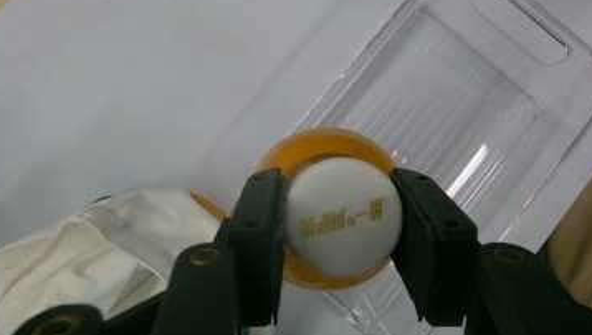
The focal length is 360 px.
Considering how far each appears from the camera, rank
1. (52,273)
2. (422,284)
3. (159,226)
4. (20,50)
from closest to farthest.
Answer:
(422,284) → (159,226) → (52,273) → (20,50)

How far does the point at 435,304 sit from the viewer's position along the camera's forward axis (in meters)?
0.08

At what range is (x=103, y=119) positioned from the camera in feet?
1.01

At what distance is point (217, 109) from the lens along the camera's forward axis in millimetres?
313

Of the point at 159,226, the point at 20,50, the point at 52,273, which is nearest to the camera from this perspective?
the point at 159,226

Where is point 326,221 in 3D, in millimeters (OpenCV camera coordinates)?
(8, 14, 89)

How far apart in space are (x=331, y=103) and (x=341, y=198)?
0.772 feet

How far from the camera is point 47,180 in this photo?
0.30 metres

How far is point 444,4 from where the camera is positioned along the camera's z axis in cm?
32.8

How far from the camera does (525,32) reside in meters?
0.33

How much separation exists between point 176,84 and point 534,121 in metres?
0.32

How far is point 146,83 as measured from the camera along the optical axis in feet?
1.02

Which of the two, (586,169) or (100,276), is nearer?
(100,276)

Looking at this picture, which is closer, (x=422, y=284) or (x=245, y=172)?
(x=422, y=284)

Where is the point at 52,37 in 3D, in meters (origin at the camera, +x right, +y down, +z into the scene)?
(-0.208, -0.112, 0.311)

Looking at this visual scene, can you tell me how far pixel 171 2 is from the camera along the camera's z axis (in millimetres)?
317

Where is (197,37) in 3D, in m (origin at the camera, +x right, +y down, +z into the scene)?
(-0.086, -0.114, 0.316)

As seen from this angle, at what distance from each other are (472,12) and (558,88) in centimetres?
10.6

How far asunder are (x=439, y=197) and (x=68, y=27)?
0.35 metres

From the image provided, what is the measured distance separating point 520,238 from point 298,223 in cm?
30.5

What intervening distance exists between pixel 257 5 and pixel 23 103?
215 mm

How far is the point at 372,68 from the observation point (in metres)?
0.32

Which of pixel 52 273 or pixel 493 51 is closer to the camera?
pixel 52 273
